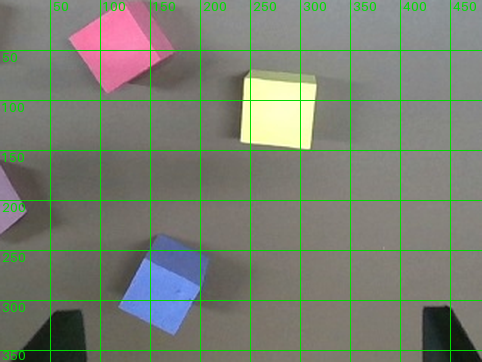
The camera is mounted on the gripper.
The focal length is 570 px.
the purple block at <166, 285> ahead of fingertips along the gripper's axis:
14.1 inches
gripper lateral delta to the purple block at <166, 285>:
4.1 inches to the left
